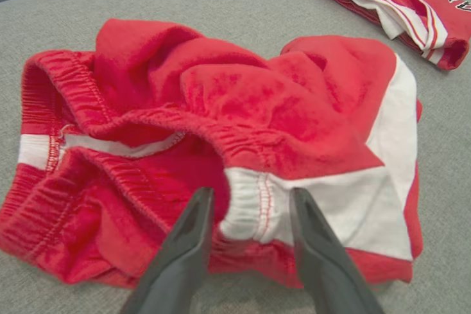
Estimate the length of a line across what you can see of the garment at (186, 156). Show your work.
Actual span ≈ 21.0 cm
Edge pixels: (20, 148), (415, 167)
Apparent span = sqrt((415 - 20)^2 + (167 - 148)^2) = 395 px
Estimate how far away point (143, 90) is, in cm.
15.8
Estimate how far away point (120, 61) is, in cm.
15.2
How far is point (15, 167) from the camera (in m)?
0.164
